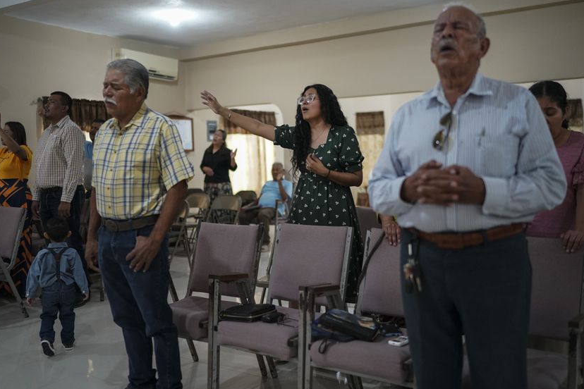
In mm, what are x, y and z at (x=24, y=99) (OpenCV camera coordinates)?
(-3235, -1147, 7002)

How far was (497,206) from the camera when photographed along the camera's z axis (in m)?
1.44

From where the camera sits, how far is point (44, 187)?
4663 mm

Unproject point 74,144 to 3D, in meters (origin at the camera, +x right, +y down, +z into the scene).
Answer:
(-1.73, -0.40, 4.61)

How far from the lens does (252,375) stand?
317 centimetres

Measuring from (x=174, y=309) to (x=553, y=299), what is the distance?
1689mm

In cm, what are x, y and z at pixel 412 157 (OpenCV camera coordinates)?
(33, -10, 159)

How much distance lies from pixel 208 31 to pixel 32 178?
3018mm

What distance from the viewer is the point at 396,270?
8.53 ft

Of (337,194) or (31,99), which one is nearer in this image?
(337,194)

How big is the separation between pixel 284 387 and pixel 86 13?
18.1 feet

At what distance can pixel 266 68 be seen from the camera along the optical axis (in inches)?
331

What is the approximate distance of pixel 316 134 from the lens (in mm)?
3195

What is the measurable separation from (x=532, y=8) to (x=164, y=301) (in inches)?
218

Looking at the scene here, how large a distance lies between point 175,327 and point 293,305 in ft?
2.83

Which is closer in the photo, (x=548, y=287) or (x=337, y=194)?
(x=548, y=287)

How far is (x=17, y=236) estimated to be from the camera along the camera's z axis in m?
4.45

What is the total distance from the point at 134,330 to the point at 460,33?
6.39 feet

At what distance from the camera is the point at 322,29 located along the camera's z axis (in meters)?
7.66

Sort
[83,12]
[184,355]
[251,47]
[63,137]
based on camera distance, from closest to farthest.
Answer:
[184,355] < [63,137] < [83,12] < [251,47]

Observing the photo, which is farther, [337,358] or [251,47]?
[251,47]

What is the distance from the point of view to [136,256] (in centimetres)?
244

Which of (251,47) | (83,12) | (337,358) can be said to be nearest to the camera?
(337,358)
